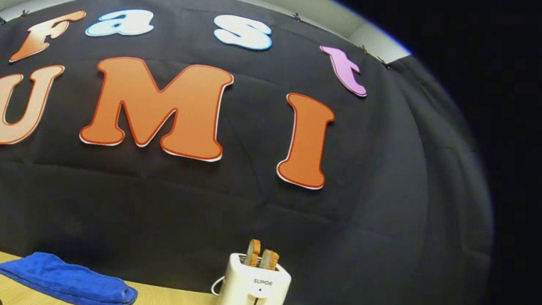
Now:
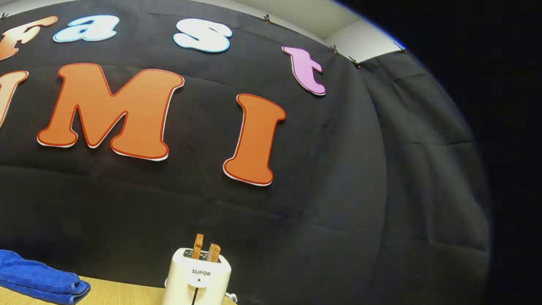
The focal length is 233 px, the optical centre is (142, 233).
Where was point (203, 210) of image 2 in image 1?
[256, 214]
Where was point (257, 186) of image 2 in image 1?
[310, 189]
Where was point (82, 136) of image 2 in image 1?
[129, 133]
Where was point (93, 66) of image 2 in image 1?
[136, 61]
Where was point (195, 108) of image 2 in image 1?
[246, 107]
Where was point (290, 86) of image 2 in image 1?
[334, 86]
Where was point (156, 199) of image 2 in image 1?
[209, 202]
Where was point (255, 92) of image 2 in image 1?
[304, 91]
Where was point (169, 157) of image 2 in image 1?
[222, 157]
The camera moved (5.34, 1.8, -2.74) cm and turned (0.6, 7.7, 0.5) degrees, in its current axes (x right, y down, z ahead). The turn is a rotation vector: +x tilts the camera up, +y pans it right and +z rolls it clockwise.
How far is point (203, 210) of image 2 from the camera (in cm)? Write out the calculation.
Same point in image 1: (256, 214)
Lens distortion: too large to triangulate
Estimated depth ≈ 59.9 cm
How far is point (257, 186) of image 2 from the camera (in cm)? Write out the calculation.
Same point in image 1: (310, 189)
Lens distortion: too large to triangulate
Estimated depth ≈ 56.1 cm
